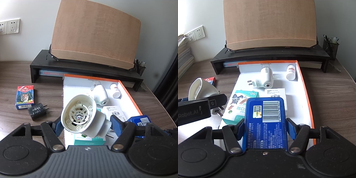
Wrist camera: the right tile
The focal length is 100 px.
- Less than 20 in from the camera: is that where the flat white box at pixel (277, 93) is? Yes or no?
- yes
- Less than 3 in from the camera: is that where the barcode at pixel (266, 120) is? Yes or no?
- no
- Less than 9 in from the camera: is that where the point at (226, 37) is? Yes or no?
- no
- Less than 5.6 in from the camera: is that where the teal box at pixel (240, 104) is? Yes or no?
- no
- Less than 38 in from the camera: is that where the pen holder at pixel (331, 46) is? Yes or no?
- yes
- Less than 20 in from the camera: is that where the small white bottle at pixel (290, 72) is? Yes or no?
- yes
